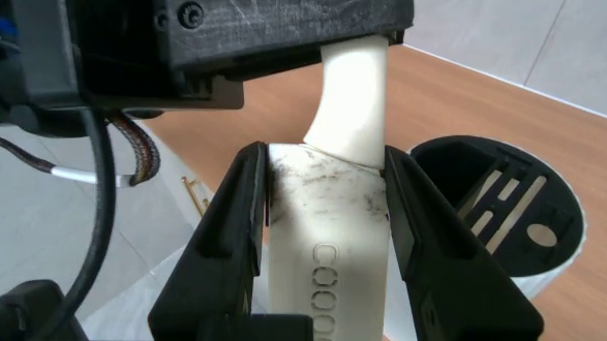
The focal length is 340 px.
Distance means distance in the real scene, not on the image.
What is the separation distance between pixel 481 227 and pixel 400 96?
1.657 ft

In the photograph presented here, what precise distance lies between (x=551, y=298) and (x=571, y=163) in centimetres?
28.8

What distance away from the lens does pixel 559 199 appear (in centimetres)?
30.6

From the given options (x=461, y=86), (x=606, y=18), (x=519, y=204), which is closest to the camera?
(x=519, y=204)

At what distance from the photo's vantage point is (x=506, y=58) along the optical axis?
697 mm

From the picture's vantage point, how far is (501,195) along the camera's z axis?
320mm

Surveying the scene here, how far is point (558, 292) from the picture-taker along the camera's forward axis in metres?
0.444

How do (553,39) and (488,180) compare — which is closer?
(488,180)

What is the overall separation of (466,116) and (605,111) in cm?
23.1

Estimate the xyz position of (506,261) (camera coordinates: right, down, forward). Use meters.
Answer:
(0.165, 0.074, 0.275)

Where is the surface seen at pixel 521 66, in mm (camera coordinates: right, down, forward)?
(446, -213, 685)

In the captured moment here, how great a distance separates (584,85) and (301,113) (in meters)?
0.550

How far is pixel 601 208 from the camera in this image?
1.747 ft

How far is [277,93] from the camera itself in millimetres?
850

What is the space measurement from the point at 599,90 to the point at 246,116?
69.4 cm

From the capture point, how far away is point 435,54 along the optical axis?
2.657ft

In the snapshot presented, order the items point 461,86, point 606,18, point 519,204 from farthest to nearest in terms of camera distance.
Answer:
1. point 461,86
2. point 606,18
3. point 519,204

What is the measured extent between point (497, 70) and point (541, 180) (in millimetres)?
502

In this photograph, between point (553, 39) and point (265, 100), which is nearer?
point (553, 39)

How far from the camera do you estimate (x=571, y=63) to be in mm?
620

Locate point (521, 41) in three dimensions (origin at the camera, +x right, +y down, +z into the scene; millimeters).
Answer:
(430, -254, 660)

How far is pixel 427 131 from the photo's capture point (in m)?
0.675

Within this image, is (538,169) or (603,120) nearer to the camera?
(538,169)
